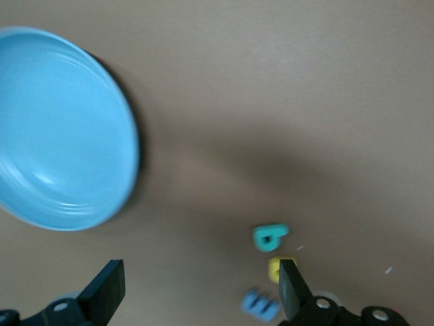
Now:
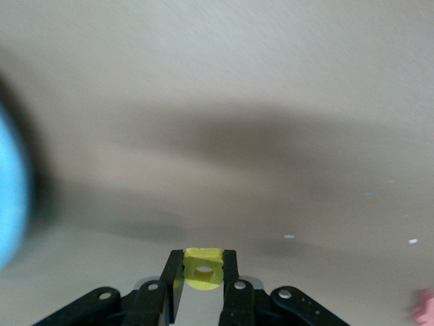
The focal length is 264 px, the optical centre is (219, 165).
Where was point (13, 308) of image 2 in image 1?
[81, 256]
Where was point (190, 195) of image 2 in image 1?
[233, 204]
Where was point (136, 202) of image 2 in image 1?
[194, 200]
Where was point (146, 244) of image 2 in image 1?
[192, 231]
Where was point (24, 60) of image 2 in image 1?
[148, 91]
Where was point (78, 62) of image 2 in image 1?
[183, 99]
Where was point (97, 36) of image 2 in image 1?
[201, 87]
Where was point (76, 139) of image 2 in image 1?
[165, 148]
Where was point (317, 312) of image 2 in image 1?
on the gripper
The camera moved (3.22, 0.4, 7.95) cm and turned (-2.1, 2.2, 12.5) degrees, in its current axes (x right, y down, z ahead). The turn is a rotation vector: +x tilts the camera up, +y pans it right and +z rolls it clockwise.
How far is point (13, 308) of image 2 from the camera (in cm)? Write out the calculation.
Same point in image 1: (81, 256)
Lens distortion: small
Without the rotation = (81, 256) rotated by (2.1, -2.2, -12.5) degrees = (92, 276)
Parallax in x = 92 − 13 = 79 px
Pixels from centre = 92 − 219 = -127 px
Depth = (focal length × move right − pixels from centre × move ahead) / parallax = (264 × 3.22 − (-127) × 7.95) / 79 = (850.08 − (-1009.65)) / 79 = 1859.73 / 79 = 23.5 cm
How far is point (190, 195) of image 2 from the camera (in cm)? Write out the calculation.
Same point in image 1: (233, 204)
Lens distortion: small
Without the rotation = (233, 204) rotated by (2.1, -2.2, -12.5) degrees = (230, 191)
Parallax in x = 230 − 190 = 40 px
Pixels from centre = 230 − 219 = 11 px
Depth = (focal length × move right − pixels from centre × move ahead) / parallax = (264 × 3.22 − 11 × 7.95) / 40 = (850.08 − 87.45) / 40 = 762.63 / 40 = 19.1 cm
